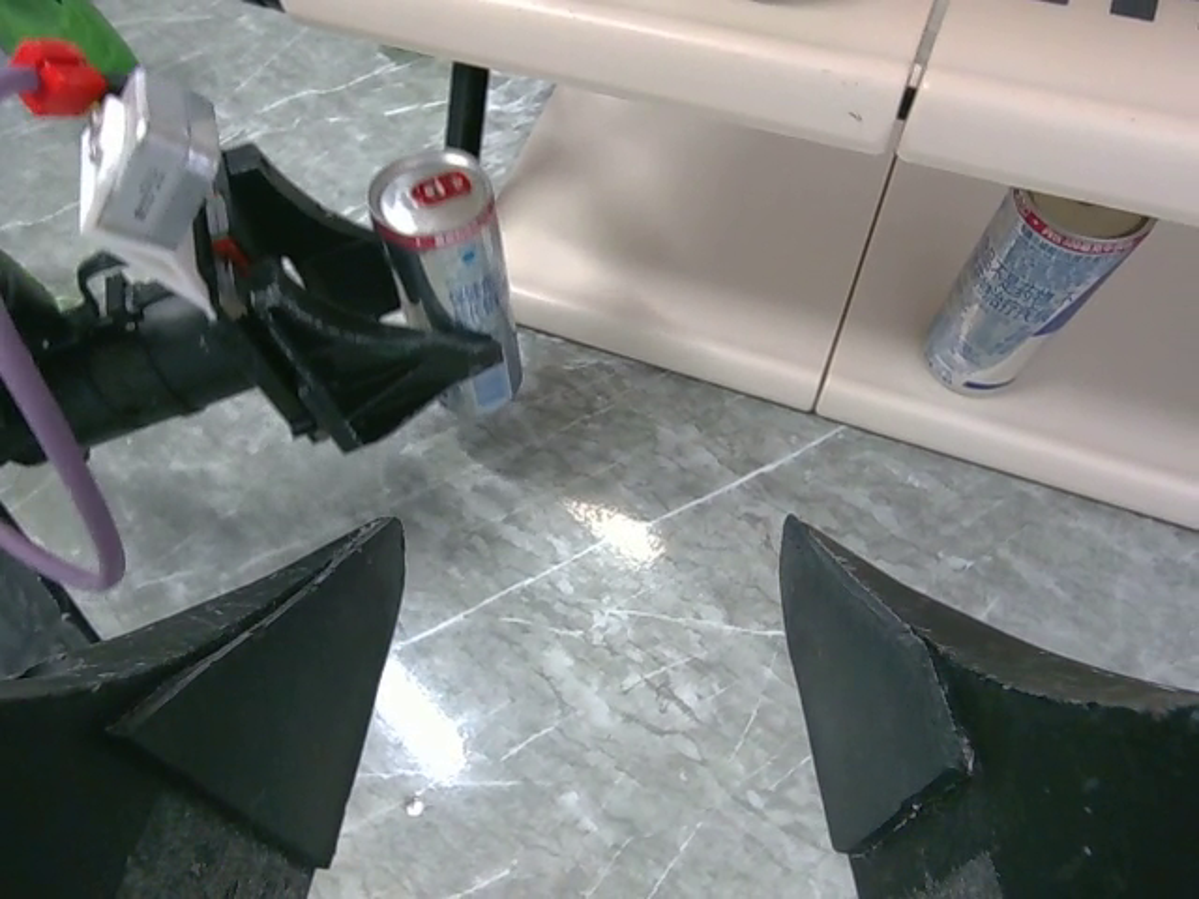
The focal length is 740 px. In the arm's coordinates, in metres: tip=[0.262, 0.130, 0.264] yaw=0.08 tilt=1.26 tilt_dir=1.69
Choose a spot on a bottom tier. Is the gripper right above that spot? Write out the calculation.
Bottom tier: at (684, 242)
Spot straight below the gripper: (662, 664)
Gap right in the image ≈ 0.019 m
Gap up in the image ≈ 0.243 m
Image right, in the arm's axes = (cos(yaw), sin(yaw)) = (cos(0.08), sin(0.08)) = (0.997, 0.080)
Image up, in the arm's axes = (-sin(yaw), cos(yaw)) = (-0.080, 0.997)
Move = gap right × image right + gap up × image up = 0.019 × (0.997, 0.080) + 0.243 × (-0.080, 0.997) = (0.000, 0.244) m
New position = tip + move = (0.262, 0.130) + (0.000, 0.244) = (0.262, 0.374) m
Length of the move = √(0.000² + 0.244²) = 0.244 m
Lined up (within 0.02 m)? 0.244 ≥ 0.02, so no
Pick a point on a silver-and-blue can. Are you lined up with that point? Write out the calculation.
Silver-and-blue can: at (1046, 251)
Spot straight below the gripper: (662, 664)
Gap right in the image ≈ 0.163 m
Gap up in the image ≈ 0.141 m
Image right, in the arm's axes = (cos(yaw), sin(yaw)) = (cos(0.08), sin(0.08)) = (0.997, 0.080)
Image up, in the arm's axes = (-sin(yaw), cos(yaw)) = (-0.080, 0.997)
Move = gap right × image right + gap up × image up = 0.163 × (0.997, 0.080) + 0.141 × (-0.080, 0.997) = (0.151, 0.154) m
New position = tip + move = (0.262, 0.130) + (0.151, 0.154) = (0.413, 0.284) m
Length of the move = √(0.151² + 0.154²) = 0.216 m
Lined up (within 0.02 m)? 0.216 ≥ 0.02, so no
